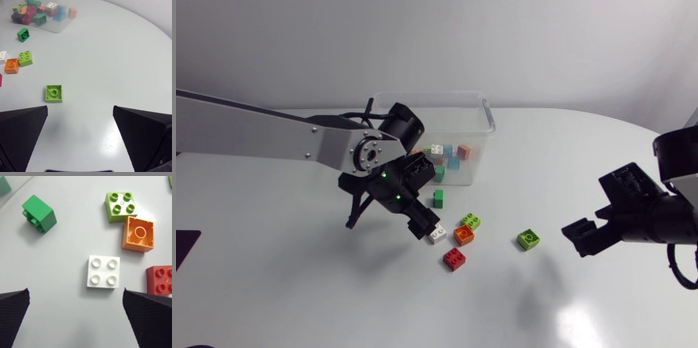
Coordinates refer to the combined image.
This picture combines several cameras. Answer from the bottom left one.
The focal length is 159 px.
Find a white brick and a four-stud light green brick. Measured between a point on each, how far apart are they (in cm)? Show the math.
White brick: pixel (104, 271), depth ≈ 15.4 cm
Four-stud light green brick: pixel (121, 206), depth ≈ 16.6 cm
Gap in the image plane ≈ 7.3 cm
Depth gap = 16.6 − 15.4 = 1.2 cm
Total distance = √(gap in the image plane² + depth gap²) = √(7.3² + 1.2²) = 7.4 cm
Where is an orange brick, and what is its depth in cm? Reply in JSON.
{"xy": [139, 233], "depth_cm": 16.7}
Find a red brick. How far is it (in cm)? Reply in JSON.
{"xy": [161, 278], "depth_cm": 14.9}
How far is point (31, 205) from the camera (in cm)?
15.9
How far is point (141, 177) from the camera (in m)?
0.201
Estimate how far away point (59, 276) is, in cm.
17.1
